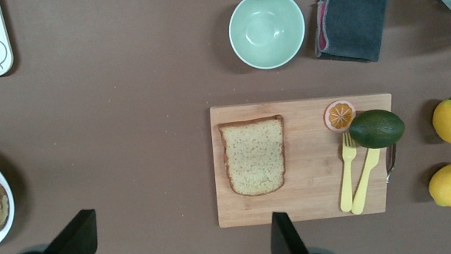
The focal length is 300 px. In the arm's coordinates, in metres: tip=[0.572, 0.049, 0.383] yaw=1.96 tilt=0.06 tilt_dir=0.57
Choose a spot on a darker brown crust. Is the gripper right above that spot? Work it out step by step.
Darker brown crust: pixel (278, 116)
Where the gripper would land: (195, 105)
Offset right in the picture ≈ 0.147 m
Offset up in the picture ≈ -0.019 m
Picture right, in the arm's axes = (cos(yaw), sin(yaw)) = (cos(1.96), sin(1.96)) = (-0.379, 0.925)
Picture up, in the arm's axes = (-sin(yaw), cos(yaw)) = (-0.925, -0.379)
Move = offset right × picture right + offset up × picture up = 0.147 × (-0.379, 0.925) + (-0.019) × (-0.925, -0.379) = (-0.038, 0.143) m
New position = tip + move = (0.572, 0.049) + (-0.038, 0.143) = (0.534, 0.192) m
Distance to move = √((-0.038)² + 0.143²) = 0.148 m
Lined up (within 0.02 m)? 0.148 ≥ 0.02, so no
